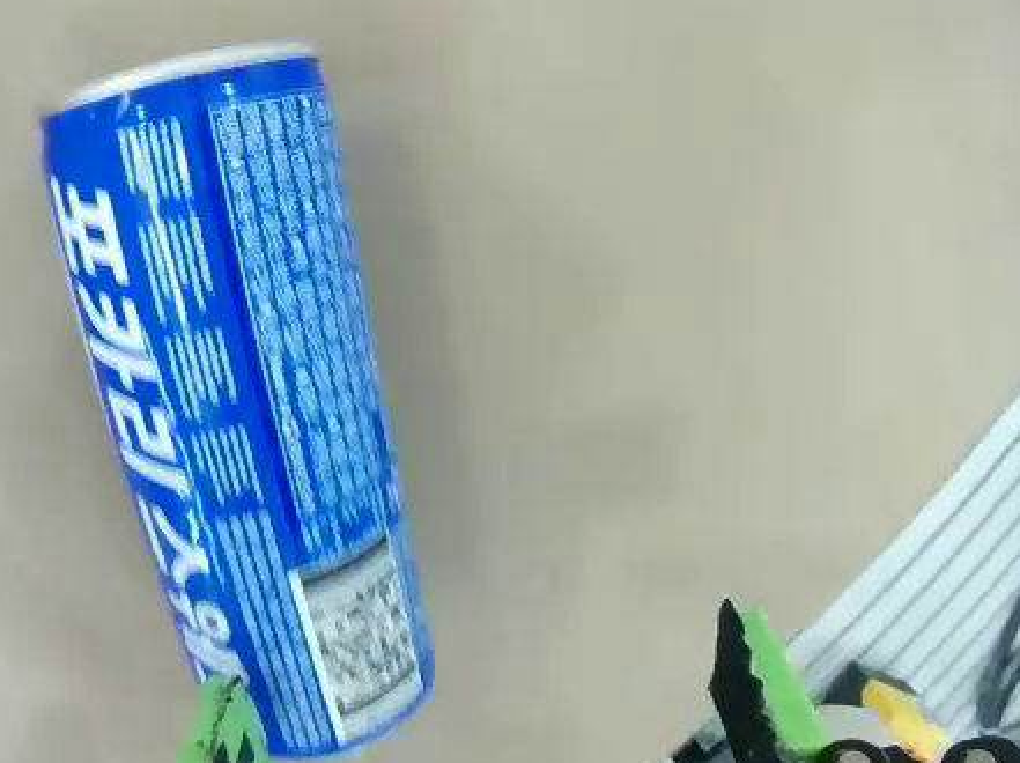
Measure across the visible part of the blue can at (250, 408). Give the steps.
Real size ≈ 4.9 cm
Opposite edges: (112, 435), (379, 383)
Size in the image = √((379 − 112)² + (435 − 383)²) = 272 px
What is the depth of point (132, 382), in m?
0.133
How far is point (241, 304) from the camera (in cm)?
12.7
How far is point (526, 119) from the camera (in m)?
0.177
